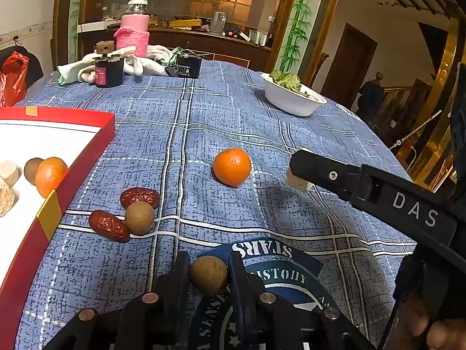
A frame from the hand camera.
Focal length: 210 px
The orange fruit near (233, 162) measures 3.4 centimeters across.
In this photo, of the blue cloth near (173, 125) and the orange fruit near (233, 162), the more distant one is the blue cloth.
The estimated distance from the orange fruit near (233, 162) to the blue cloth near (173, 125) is 11.2 centimeters.
